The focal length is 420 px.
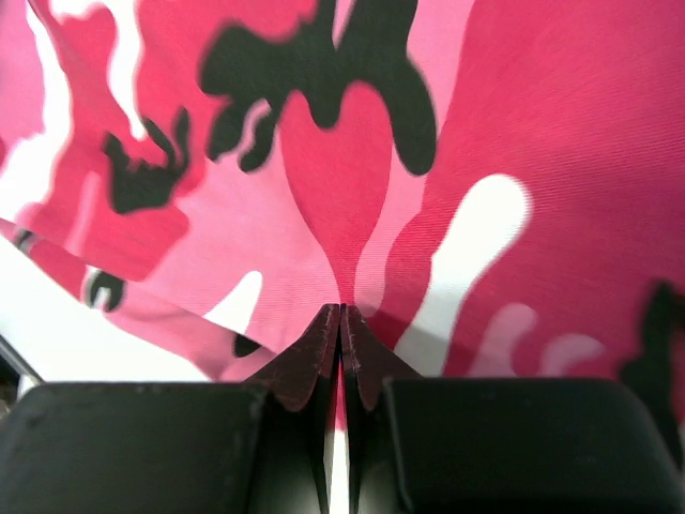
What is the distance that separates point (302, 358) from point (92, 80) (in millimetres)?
207

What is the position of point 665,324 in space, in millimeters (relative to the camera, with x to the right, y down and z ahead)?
(91, 19, 117)

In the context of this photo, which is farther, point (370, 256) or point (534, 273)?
point (370, 256)

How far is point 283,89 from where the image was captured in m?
0.164

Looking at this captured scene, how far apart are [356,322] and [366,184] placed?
0.184ft

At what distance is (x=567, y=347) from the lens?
0.129 m

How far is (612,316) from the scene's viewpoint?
12.3 cm

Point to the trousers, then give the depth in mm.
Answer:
[428,161], 144 mm

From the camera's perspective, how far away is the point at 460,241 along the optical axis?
0.141 metres

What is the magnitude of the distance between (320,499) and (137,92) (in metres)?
0.203

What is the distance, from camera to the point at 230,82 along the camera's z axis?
175 millimetres

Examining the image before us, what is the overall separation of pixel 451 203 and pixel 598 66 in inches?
2.22

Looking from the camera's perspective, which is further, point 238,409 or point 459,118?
point 459,118

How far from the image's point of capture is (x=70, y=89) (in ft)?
0.744

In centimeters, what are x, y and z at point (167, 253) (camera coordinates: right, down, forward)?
(-8.2, -0.1, 20.0)

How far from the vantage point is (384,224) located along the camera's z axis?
15.3 cm

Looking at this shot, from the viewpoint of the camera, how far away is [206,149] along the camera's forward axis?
0.187 meters

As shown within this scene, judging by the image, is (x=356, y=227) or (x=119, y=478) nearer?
(x=119, y=478)
